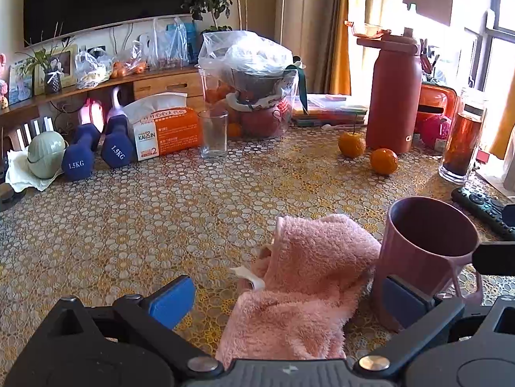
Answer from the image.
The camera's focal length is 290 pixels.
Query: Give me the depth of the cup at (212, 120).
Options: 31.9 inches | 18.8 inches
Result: 18.8 inches
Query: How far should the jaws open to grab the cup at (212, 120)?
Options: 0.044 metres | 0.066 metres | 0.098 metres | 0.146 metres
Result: 0.044 metres
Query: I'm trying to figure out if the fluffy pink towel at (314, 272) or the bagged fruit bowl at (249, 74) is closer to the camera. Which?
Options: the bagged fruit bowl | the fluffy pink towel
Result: the fluffy pink towel
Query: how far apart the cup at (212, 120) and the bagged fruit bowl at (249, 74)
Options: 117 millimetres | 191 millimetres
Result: 117 millimetres
